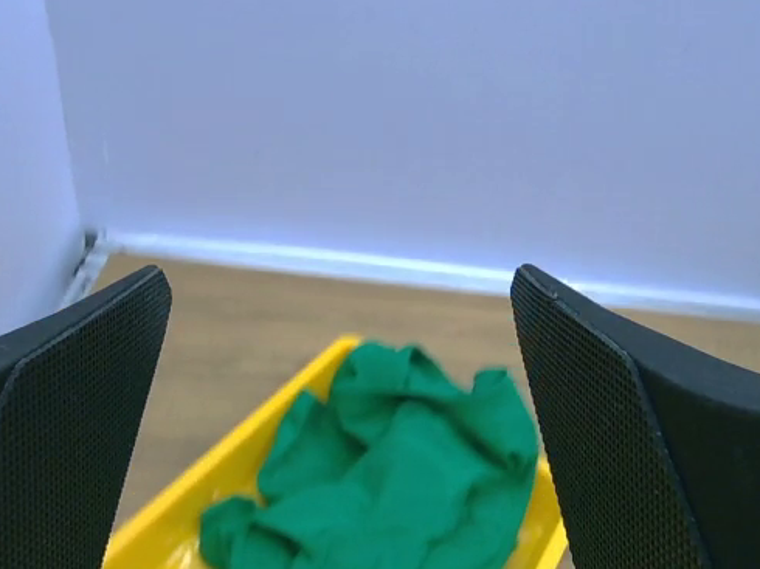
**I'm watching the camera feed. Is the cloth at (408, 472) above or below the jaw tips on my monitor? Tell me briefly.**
The cloth at (408, 472) appears below the jaw tips in the camera image.

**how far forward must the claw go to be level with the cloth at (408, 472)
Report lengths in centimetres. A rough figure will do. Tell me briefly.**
Roughly 5 centimeters.

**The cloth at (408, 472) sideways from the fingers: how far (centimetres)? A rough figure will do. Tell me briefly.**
Probably 4 centimeters right.

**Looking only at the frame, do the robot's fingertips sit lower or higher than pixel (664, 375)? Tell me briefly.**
In the frame, the robot's fingertips appear higher than pixel (664, 375).

